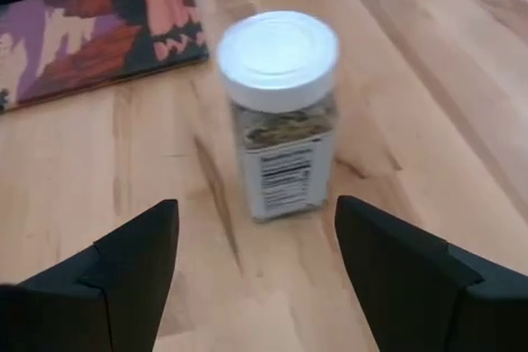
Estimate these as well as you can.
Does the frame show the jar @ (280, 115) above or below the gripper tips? above
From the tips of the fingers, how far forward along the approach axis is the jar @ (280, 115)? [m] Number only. 0.04
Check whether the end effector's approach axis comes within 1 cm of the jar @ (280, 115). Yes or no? no
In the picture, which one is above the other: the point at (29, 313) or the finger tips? the finger tips
